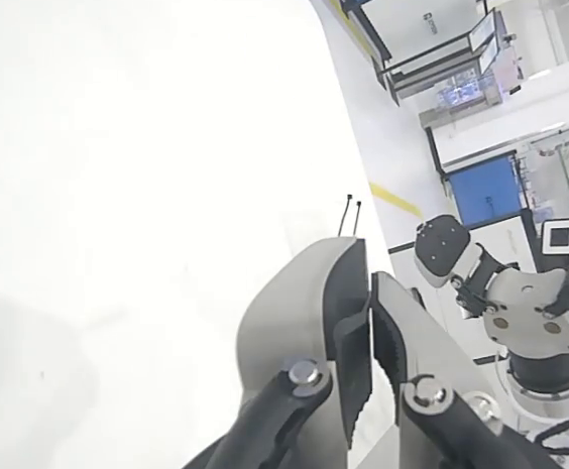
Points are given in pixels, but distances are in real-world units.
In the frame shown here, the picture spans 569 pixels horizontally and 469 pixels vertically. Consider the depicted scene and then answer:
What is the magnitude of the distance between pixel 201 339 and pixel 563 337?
233 millimetres

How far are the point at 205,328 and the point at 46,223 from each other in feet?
0.352

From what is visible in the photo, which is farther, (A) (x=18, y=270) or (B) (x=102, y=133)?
(B) (x=102, y=133)

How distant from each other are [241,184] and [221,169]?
0.027m

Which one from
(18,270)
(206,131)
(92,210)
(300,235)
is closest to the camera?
(18,270)

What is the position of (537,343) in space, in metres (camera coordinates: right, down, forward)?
(0.174, 0.075, 0.295)

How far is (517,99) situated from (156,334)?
3463 millimetres

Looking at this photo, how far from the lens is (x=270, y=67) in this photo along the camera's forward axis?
1.663ft

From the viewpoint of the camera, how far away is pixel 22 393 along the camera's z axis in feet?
0.609

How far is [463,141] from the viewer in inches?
135.13

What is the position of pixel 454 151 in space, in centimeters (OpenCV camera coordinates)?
(131.1, -64.0, 348.6)

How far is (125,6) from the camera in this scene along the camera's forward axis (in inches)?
12.47

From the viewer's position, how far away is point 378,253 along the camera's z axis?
2.052 ft

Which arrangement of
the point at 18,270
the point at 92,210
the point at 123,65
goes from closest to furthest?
the point at 18,270
the point at 92,210
the point at 123,65

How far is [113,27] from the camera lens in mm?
300

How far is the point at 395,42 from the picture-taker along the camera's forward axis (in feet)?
12.038

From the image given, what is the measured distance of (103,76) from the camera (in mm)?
280

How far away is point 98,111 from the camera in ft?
0.884

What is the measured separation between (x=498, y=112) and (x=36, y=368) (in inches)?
140.19

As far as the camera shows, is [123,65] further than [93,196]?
Yes

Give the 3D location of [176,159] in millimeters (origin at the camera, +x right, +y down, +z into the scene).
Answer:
(-68, -47, 316)

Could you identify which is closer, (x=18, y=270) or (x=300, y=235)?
(x=18, y=270)

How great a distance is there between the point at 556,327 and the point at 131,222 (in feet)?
0.888
